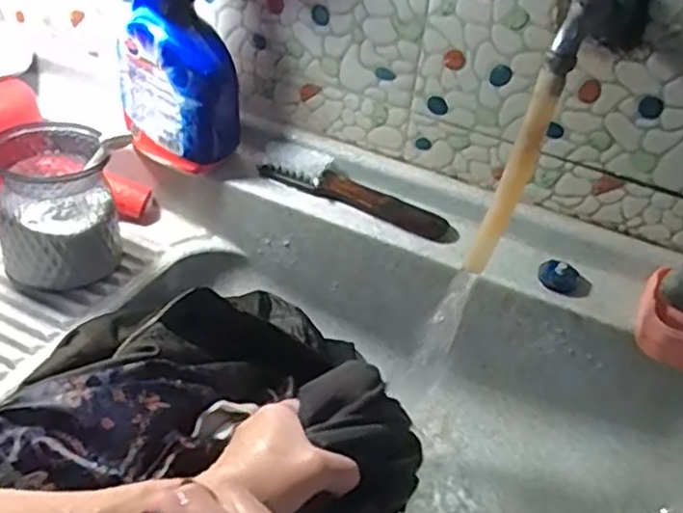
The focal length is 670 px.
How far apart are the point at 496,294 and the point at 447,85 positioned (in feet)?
0.63

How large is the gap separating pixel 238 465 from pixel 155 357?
18.0 centimetres

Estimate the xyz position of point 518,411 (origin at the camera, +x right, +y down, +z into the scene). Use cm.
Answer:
(17.6, 15.3, 66.1)

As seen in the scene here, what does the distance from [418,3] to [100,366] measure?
40.4 centimetres

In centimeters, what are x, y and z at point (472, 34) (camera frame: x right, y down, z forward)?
(11.0, -18.6, 55.9)

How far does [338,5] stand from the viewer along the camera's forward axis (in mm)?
597

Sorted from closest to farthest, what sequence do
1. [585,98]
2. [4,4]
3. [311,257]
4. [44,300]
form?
1. [585,98]
2. [44,300]
3. [311,257]
4. [4,4]

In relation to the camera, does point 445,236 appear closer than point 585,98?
No

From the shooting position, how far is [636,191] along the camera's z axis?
58.0 centimetres

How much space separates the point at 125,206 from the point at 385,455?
1.333 ft

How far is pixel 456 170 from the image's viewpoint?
646 millimetres

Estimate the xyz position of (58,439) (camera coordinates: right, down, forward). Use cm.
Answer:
(-20.5, 13.2, 48.4)

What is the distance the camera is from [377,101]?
25.36 inches

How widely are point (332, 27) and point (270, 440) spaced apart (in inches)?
14.82

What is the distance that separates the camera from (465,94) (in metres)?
0.59

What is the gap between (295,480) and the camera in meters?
0.41

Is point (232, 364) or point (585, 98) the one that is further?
point (232, 364)

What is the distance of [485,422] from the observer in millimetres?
678

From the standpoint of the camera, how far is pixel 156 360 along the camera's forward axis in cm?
56.6

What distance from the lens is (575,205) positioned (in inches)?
24.19

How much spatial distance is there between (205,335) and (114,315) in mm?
85

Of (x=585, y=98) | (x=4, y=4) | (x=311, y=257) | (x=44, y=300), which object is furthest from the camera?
(x=4, y=4)

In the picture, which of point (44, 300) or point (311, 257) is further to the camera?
point (311, 257)
